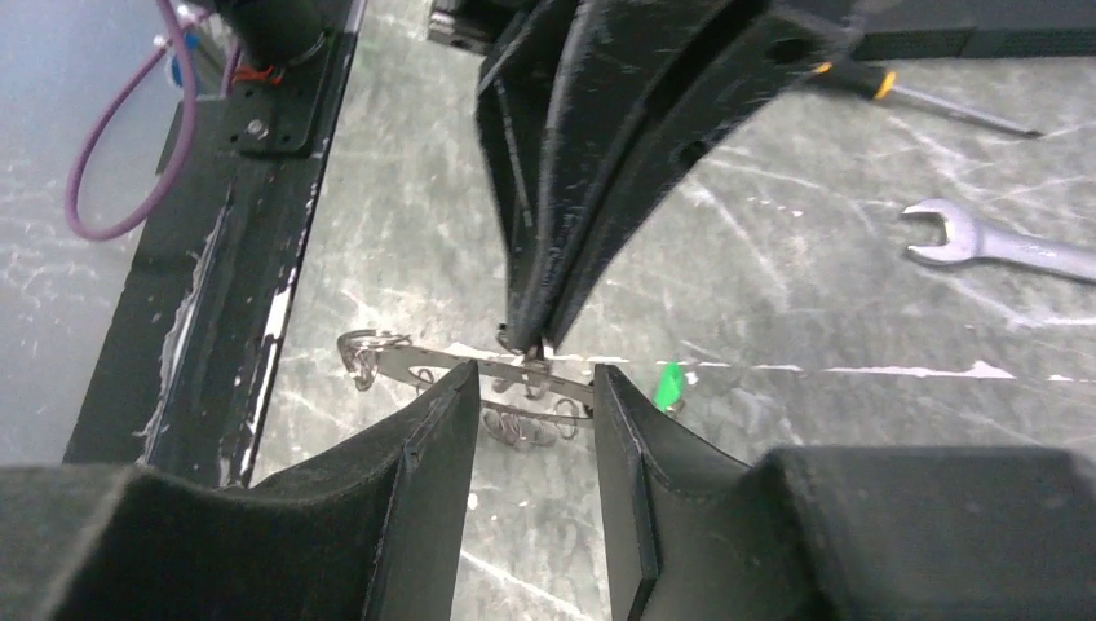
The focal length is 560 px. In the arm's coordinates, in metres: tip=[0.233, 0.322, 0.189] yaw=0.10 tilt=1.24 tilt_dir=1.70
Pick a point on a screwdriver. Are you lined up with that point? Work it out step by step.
Screwdriver: at (861, 78)
Going straight down, the gripper lands at: (573, 455)
Gap right in the image ≈ 0.192 m
Gap up in the image ≈ 0.236 m
Image right, in the arm's axes = (cos(yaw), sin(yaw)) = (cos(0.10), sin(0.10)) = (0.995, 0.100)
Image up, in the arm's axes = (-sin(yaw), cos(yaw)) = (-0.100, 0.995)
Move = gap right * image right + gap up * image up = 0.192 * (0.995, 0.100) + 0.236 * (-0.100, 0.995) = (0.167, 0.254) m
Goal = tip + move = (0.233, 0.322) + (0.167, 0.254) = (0.400, 0.576) m
Distance to move = sqrt(0.167^2 + 0.254^2) = 0.304 m
Lined up (within 0.02 m)? 0.304 >= 0.02, so no
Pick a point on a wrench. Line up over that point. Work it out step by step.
Wrench: at (976, 239)
Going straight down, the gripper lands at: (573, 455)
Gap right in the image ≈ 0.240 m
Gap up in the image ≈ 0.121 m
Image right, in the arm's axes = (cos(yaw), sin(yaw)) = (cos(0.10), sin(0.10)) = (0.995, 0.100)
Image up, in the arm's axes = (-sin(yaw), cos(yaw)) = (-0.100, 0.995)
Move = gap right * image right + gap up * image up = 0.240 * (0.995, 0.100) + 0.121 * (-0.100, 0.995) = (0.227, 0.144) m
Goal = tip + move = (0.233, 0.322) + (0.227, 0.144) = (0.460, 0.466) m
Distance to move = sqrt(0.227^2 + 0.144^2) = 0.269 m
Lined up to begin with (within 0.02 m)? 0.269 >= 0.02, so no
